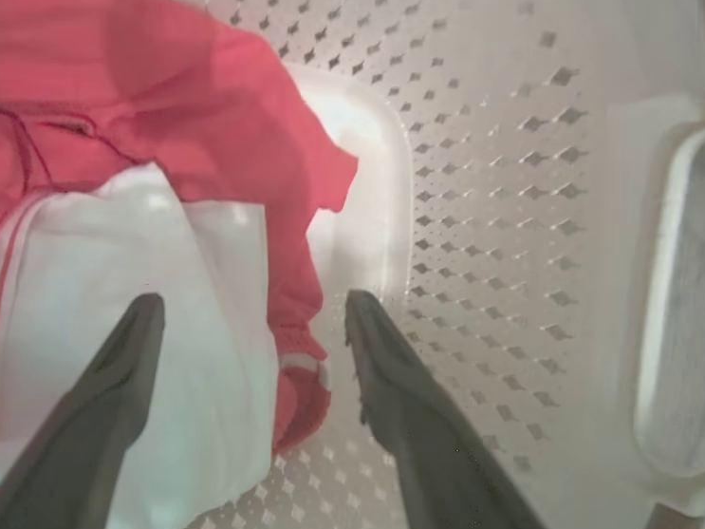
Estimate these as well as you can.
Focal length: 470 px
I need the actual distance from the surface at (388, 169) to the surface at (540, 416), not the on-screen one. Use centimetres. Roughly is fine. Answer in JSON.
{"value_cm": 13}
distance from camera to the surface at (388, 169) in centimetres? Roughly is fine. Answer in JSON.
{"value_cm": 24}
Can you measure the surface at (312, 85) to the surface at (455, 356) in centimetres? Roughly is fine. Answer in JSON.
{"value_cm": 14}
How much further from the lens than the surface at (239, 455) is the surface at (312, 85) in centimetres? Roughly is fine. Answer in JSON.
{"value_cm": 5}
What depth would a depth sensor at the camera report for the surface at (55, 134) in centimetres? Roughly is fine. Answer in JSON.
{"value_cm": 16}
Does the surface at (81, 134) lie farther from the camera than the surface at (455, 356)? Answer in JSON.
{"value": false}
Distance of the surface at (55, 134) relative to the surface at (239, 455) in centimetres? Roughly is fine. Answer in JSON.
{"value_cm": 14}
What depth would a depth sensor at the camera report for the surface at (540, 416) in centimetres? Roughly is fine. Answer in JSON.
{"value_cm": 18}
